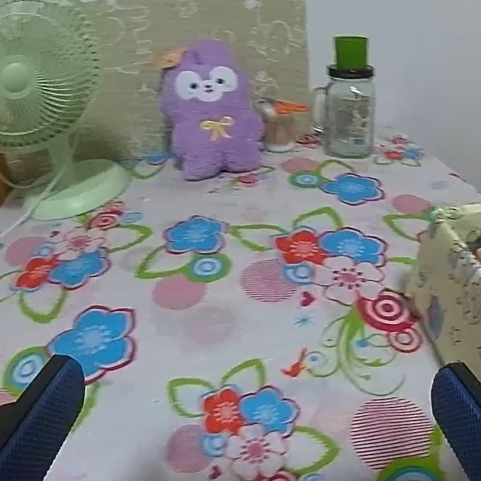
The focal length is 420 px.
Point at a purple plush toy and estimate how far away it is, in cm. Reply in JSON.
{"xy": [203, 90], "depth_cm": 58.8}
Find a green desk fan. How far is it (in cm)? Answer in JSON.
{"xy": [18, 60], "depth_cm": 39.0}
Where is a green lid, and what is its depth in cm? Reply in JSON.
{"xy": [351, 51], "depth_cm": 56.4}
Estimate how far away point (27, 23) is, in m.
0.378
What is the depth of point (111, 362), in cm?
32.6
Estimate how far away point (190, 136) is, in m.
0.589
